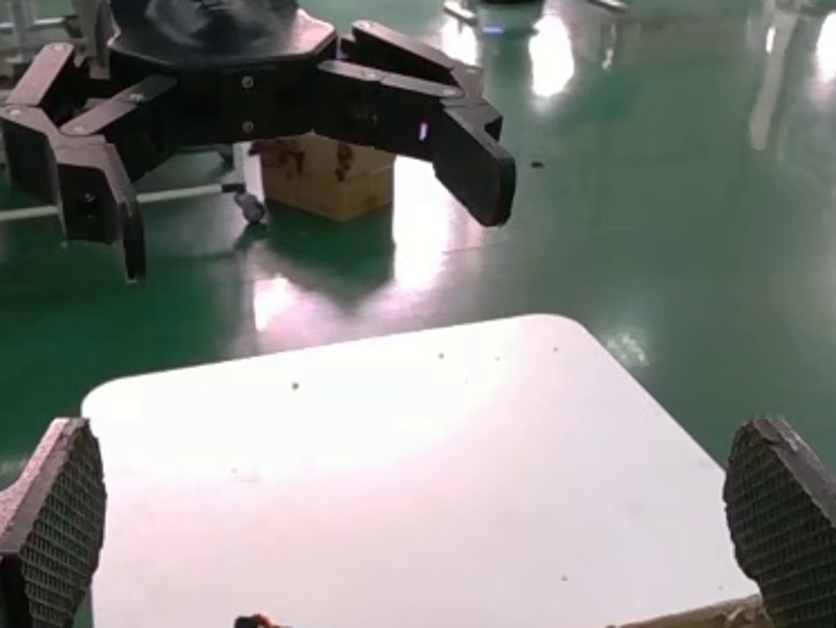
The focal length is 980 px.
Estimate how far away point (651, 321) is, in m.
2.566
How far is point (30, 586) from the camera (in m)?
0.115
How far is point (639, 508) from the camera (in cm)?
80.7
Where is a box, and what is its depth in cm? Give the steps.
Location: (328, 176)
Edge pixels: (264, 162), (392, 193)
Size in pixels = sqrt((392 - 264)**2 + (193 - 162)**2) = 132 px
True size ~ 47.4 cm
Depth = focal length * true size / size in pixels = 980 * 47.4 / 132 = 351.9 cm
